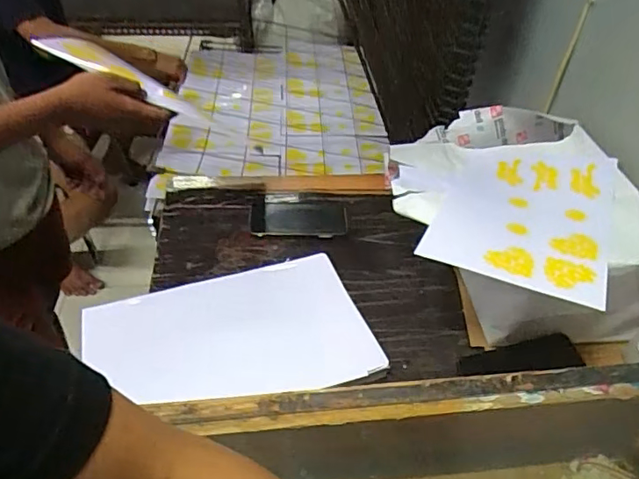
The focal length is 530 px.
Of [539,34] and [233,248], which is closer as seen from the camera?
[233,248]

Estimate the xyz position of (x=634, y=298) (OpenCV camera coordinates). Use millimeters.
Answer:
(410, 77, 671)

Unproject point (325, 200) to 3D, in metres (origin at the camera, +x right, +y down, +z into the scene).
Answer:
(0.010, -0.069, 0.948)

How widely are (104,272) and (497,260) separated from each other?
5.169 feet

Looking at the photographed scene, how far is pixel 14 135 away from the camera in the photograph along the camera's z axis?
0.777 meters

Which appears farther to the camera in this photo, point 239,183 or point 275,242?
point 239,183

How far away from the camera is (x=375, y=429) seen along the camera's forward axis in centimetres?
61.9

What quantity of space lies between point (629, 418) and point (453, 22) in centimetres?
75.9

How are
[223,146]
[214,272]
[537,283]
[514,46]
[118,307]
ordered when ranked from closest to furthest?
[537,283], [118,307], [214,272], [514,46], [223,146]

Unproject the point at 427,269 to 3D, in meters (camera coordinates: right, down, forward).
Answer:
(0.169, 0.048, 0.832)

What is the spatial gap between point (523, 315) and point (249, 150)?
1.016 m

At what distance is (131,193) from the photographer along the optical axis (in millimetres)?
2149

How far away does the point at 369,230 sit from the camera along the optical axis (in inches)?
35.13

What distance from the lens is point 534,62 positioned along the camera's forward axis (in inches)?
42.04

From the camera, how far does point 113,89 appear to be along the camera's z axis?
72.4cm

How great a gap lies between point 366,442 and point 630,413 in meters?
0.292

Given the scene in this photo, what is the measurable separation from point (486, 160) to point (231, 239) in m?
0.425

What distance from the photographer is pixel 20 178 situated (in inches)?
33.20

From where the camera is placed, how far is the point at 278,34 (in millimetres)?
2024

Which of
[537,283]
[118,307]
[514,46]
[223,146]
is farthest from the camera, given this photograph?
[223,146]

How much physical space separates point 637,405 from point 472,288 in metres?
0.230

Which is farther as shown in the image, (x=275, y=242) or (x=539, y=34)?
(x=539, y=34)

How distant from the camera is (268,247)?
851 millimetres
